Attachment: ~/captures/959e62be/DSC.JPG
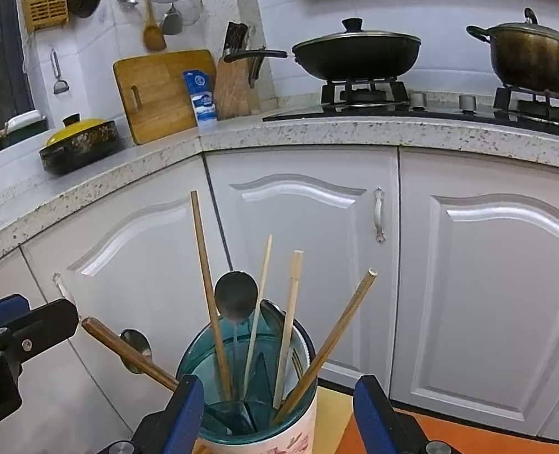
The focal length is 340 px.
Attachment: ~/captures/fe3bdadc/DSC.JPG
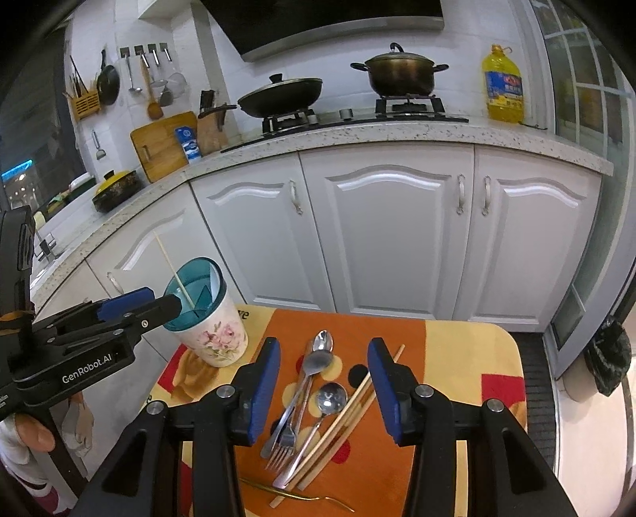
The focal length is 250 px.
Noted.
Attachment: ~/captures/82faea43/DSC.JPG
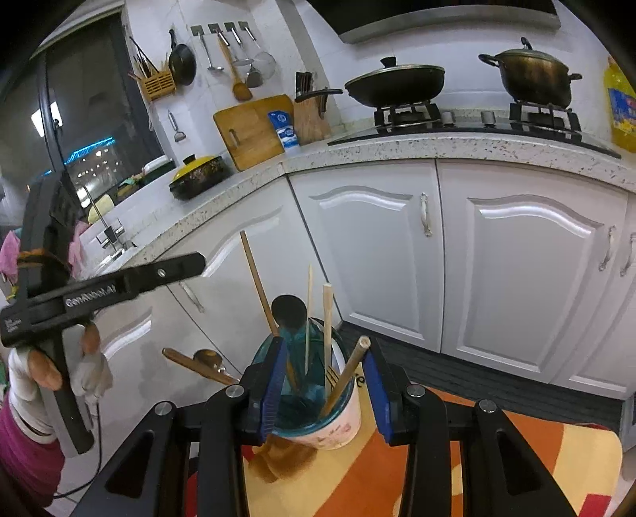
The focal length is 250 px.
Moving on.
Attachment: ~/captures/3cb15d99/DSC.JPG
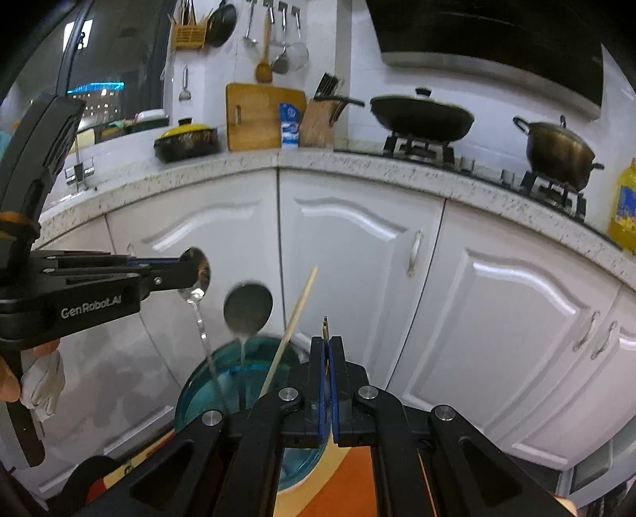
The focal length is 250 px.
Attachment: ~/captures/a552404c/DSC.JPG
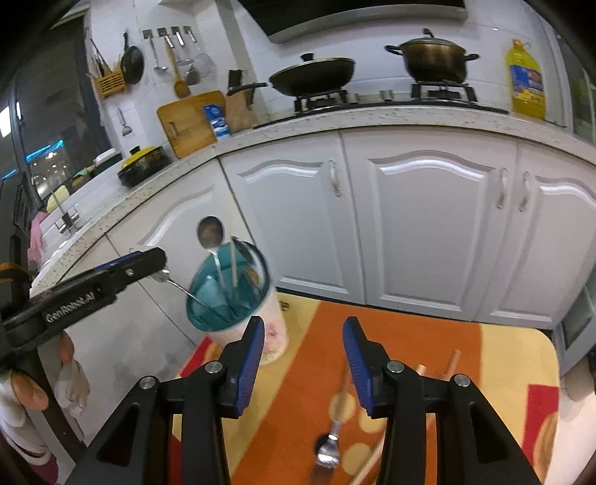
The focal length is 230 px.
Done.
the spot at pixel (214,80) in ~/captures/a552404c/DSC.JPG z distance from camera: 869 mm
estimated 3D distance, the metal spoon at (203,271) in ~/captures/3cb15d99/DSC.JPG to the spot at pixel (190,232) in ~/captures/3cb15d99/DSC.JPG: 408 mm
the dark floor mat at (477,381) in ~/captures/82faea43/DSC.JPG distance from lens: 655 mm
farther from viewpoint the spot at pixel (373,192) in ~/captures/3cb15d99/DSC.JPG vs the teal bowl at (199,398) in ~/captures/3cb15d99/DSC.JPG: the spot at pixel (373,192) in ~/captures/3cb15d99/DSC.JPG
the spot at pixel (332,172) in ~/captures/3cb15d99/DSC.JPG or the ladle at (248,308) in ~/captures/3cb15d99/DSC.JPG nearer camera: the ladle at (248,308) in ~/captures/3cb15d99/DSC.JPG
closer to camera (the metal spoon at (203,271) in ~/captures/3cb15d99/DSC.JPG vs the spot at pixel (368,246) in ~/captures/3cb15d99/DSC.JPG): the metal spoon at (203,271) in ~/captures/3cb15d99/DSC.JPG
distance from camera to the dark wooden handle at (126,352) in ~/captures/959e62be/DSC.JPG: 206 mm
